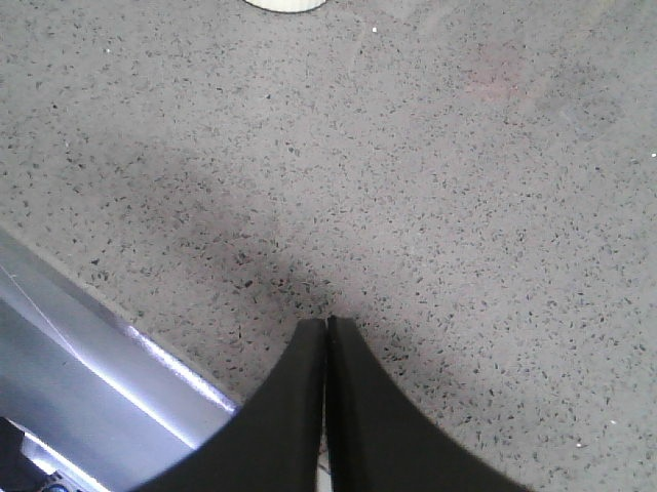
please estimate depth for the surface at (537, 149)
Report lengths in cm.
Approximately 30.4 centimeters.
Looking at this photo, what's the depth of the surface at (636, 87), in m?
Its depth is about 0.350 meters.
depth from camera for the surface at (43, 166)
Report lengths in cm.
Maybe 23.8 centimeters.
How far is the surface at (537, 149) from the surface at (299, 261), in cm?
They're about 16.7 centimeters apart.
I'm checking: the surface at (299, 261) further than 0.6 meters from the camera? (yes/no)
No
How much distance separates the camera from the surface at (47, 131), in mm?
Depth: 247 millimeters.
